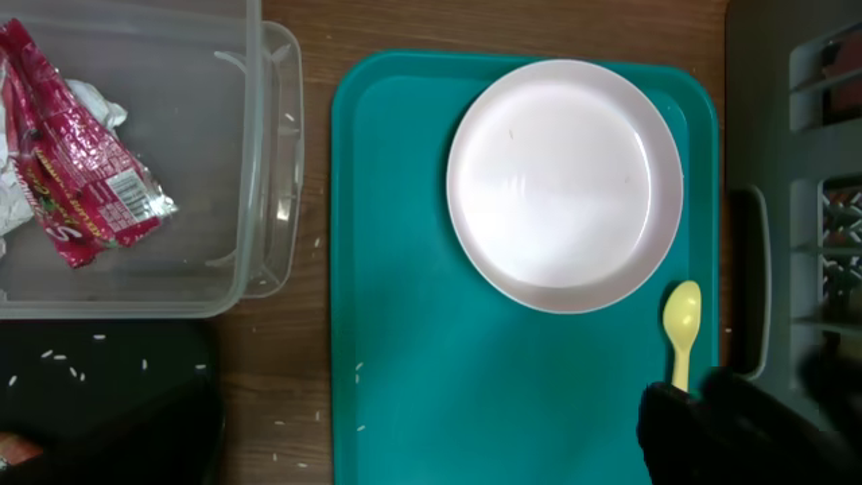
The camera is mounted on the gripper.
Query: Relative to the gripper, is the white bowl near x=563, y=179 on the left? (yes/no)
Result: No.
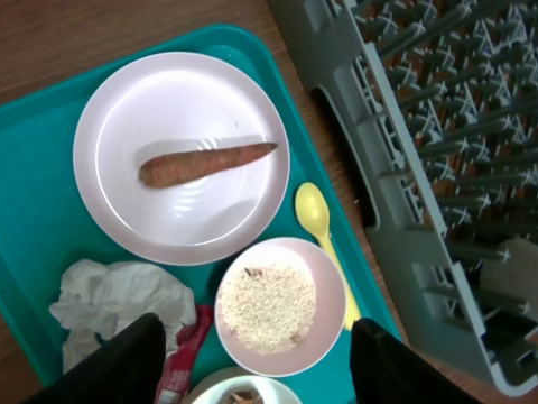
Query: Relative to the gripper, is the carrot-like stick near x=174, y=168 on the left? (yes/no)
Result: Yes.
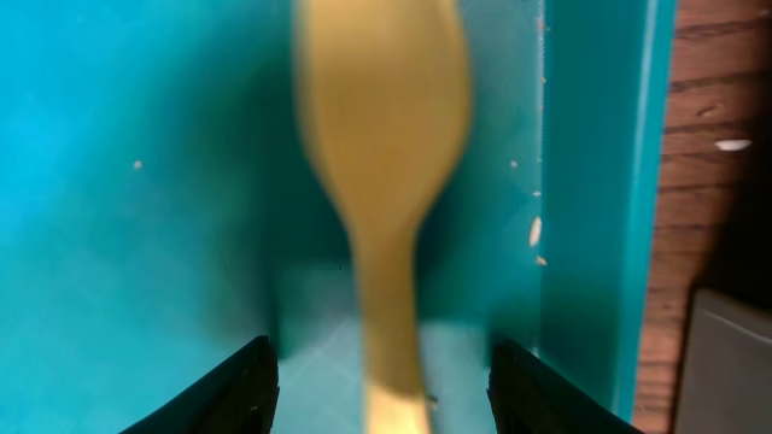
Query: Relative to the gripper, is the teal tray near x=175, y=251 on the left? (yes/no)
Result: Yes.
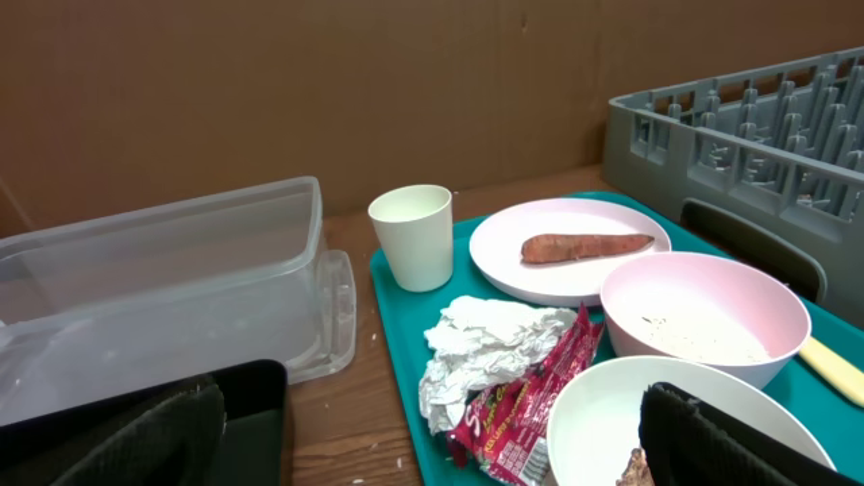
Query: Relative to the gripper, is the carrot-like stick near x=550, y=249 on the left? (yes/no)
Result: No.
